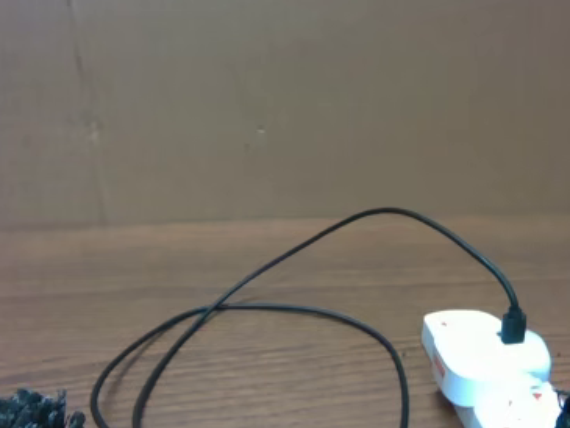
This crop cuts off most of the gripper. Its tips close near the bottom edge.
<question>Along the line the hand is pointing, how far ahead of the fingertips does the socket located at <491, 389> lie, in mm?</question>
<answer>Estimated 169 millimeters.</answer>
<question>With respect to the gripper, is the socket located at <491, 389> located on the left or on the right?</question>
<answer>Easy: right.</answer>
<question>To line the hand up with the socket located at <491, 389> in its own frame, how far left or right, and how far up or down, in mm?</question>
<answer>Go 107 millimeters to the right and 141 millimeters down.</answer>
